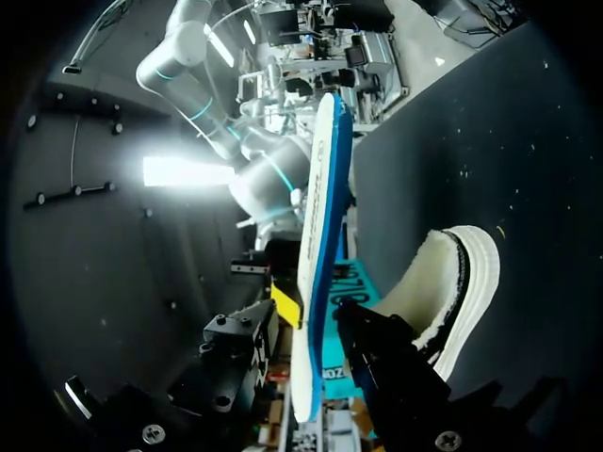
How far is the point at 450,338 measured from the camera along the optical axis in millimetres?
116

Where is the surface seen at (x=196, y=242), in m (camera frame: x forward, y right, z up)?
(3.171, -1.979, -0.192)

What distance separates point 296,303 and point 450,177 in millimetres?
196

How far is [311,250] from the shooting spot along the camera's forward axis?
11.0 cm

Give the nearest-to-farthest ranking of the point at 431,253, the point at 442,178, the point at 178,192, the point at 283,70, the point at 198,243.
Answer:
the point at 431,253, the point at 442,178, the point at 283,70, the point at 178,192, the point at 198,243

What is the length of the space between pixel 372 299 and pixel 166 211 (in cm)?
303.7

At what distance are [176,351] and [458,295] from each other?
363.6 cm

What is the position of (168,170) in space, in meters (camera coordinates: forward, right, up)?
(1.653, -1.464, 0.641)

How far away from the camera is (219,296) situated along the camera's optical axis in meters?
3.767

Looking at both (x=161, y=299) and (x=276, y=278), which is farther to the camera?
(x=161, y=299)

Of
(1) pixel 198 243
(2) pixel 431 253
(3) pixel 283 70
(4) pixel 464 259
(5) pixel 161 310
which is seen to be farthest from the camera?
(1) pixel 198 243

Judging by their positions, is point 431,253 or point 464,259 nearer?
point 464,259

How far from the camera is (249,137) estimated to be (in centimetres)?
48.4

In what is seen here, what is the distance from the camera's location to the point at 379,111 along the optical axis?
183.7 cm

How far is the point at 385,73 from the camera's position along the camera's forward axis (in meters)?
1.336

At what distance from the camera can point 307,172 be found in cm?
36.3

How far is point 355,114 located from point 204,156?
9.096ft

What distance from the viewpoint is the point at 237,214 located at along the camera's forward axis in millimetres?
4735

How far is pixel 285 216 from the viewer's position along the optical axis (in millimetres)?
372

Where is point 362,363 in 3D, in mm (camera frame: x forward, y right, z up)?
(65, 22, -53)

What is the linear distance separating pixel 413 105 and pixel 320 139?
214 millimetres

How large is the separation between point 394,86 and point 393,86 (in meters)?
0.021
